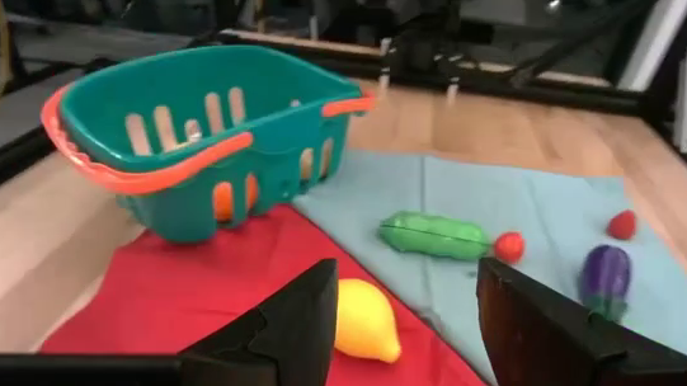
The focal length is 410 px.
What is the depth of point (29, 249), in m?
0.302
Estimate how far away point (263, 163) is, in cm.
30.3
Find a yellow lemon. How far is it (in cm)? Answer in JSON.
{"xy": [366, 340], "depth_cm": 23.7}
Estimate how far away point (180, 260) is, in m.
0.295
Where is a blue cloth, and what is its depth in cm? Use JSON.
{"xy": [558, 208], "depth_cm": 40.1}
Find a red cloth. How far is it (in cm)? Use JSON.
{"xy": [177, 290], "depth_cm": 27.4}
